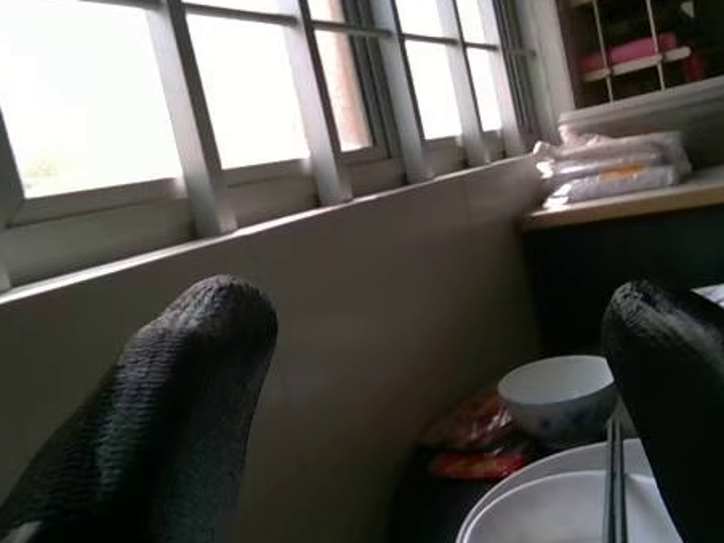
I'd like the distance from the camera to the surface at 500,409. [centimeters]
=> Approximately 65 centimeters
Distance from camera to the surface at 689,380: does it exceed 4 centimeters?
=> Yes
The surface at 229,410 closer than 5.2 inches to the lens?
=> Yes
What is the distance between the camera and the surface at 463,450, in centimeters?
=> Approximately 61 centimeters
